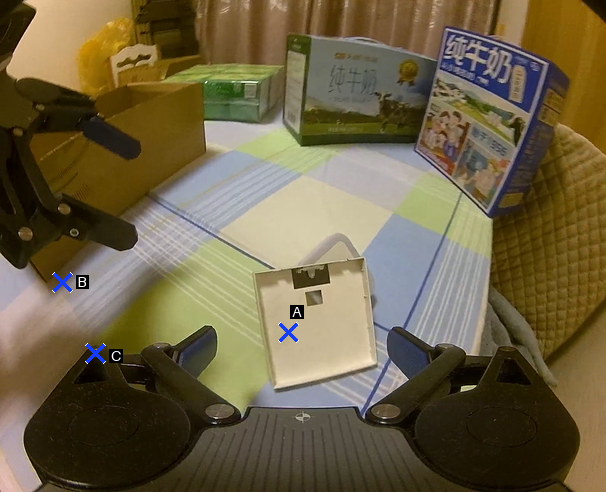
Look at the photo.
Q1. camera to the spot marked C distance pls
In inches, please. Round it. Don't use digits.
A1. three inches

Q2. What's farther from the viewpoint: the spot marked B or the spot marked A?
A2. the spot marked B

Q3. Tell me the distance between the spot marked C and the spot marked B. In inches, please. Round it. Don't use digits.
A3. eleven inches

